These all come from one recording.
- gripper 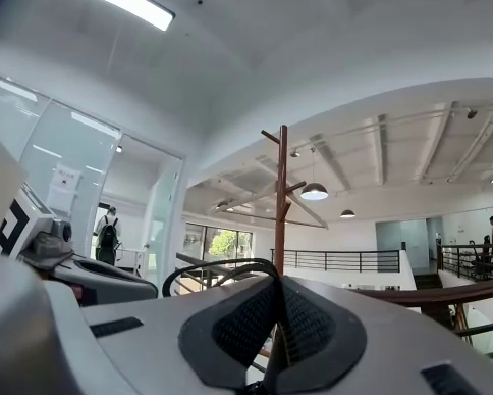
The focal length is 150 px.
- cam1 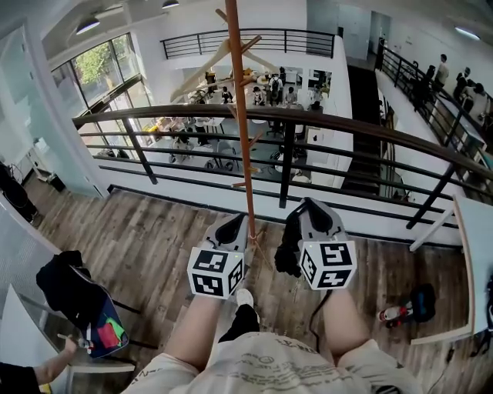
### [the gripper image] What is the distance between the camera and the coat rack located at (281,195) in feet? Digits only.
1.8

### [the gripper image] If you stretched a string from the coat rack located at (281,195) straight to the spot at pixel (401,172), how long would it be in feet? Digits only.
18.6

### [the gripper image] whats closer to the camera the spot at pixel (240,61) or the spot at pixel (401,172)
spot at pixel (240,61)

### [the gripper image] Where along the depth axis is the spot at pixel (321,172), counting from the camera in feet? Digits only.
14.4

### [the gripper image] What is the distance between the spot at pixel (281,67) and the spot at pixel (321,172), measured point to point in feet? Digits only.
11.4

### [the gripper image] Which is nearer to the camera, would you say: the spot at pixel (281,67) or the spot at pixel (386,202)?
spot at pixel (281,67)

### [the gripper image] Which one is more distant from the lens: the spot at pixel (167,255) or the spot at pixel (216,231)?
spot at pixel (216,231)

